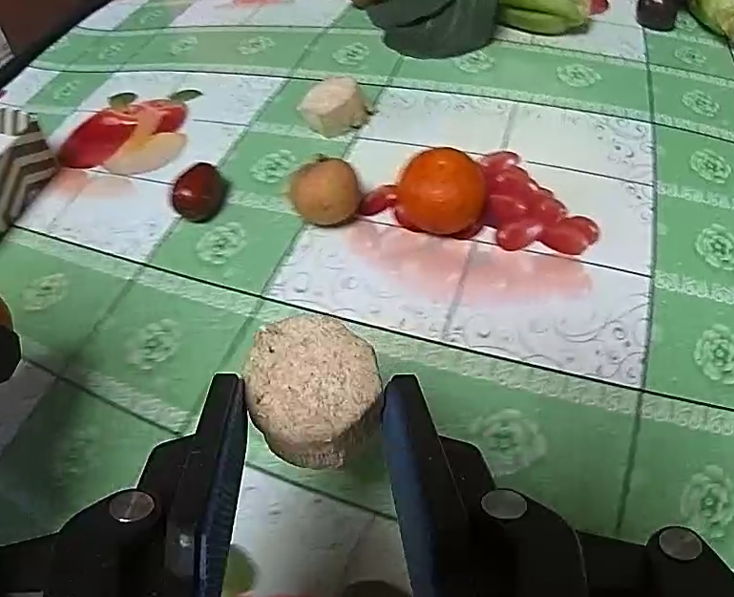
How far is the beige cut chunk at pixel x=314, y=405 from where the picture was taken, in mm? 115 millimeters.
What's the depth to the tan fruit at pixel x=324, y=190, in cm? 21.6 centimeters.
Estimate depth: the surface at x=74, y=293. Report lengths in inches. 9.0 inches.
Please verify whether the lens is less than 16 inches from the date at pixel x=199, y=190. Yes.
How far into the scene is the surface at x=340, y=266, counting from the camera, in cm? 22.0 centimeters.
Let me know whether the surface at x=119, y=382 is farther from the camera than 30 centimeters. No.
